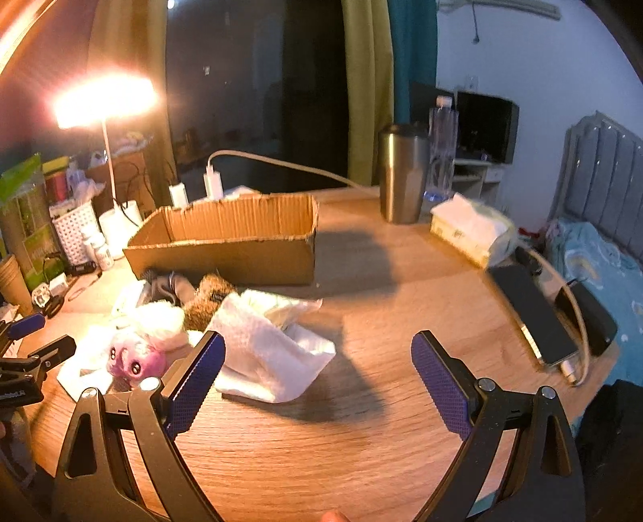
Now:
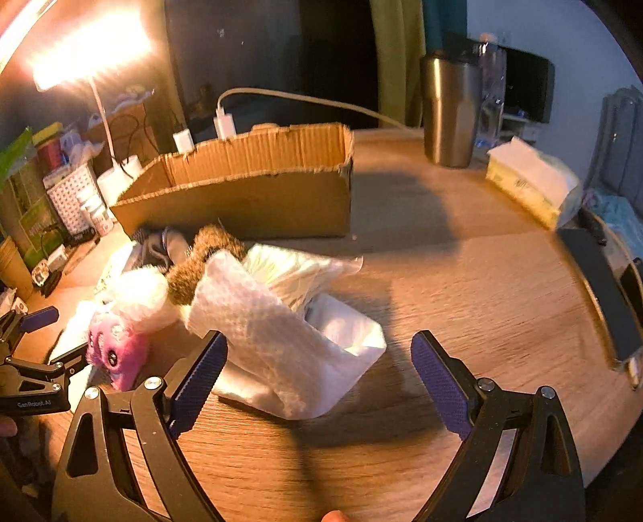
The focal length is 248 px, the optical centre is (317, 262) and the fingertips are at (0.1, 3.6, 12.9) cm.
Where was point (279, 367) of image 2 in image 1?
[269, 364]
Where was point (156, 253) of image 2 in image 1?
[164, 291]
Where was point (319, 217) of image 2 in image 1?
[291, 271]
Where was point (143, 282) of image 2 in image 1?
[163, 313]
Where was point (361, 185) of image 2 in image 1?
[323, 243]
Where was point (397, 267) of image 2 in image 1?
[347, 306]
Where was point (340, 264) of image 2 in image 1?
[306, 303]
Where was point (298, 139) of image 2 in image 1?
[276, 205]
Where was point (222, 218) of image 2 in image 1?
[219, 268]
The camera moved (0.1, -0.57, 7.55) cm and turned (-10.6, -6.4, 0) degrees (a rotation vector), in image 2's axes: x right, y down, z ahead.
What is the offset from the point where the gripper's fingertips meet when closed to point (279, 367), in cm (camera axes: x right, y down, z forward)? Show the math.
In image 1: (269, 364)
Lens distortion: small
Without the rotation = (269, 364) rotated by (10.6, 6.4, 0) degrees = (299, 313)
Shift in y = 313 − 367 = -54 px
Pixels from centre = 313 − 262 = 51 px
Depth = (focal length × move down − pixels from centre × move ahead) / shift = (248 × (-0.57) − 51 × 7.55) / (-54) = (-141.36 − 385.05) / (-54) = -526.41 / (-54) = 9.7 cm
Right of the camera ≈ -1.6 cm
Down from the camera ≈ 4.4 cm
From the fingertips = (right, down, depth) − fingertips = (-1.6, 4.4, 9.7) − (0.1, 3.6, 12.9) = (-1.7, 0.8, -3.2) cm
Between the fingers? maybe
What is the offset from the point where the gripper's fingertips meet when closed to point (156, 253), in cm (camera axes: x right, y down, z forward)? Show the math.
In image 1: (164, 291)
Lens distortion: significant, but it mostly cancels in the depth
Without the rotation = (164, 291) rotated by (10.6, 6.4, 0) degrees = (200, 245)
Shift in x = 200 − 156 = 44 px
Pixels from centre = 200 − 317 = -117 px
Depth = (focal length × move right − pixels from centre × move ahead) / shift = (248 × 0.1 − (-117) × 7.55) / 44 = (24.8 − (-883.35)) / 44 = 908.15 / 44 = 20.6 cm
Right of the camera ≈ -15.8 cm
Down from the camera ≈ -0.9 cm
From the fingertips = (right, down, depth) − fingertips = (-15.8, -0.9, 20.6) − (0.1, 3.6, 12.9) = (-15.9, -4.5, 7.7) cm
Between the fingers? no
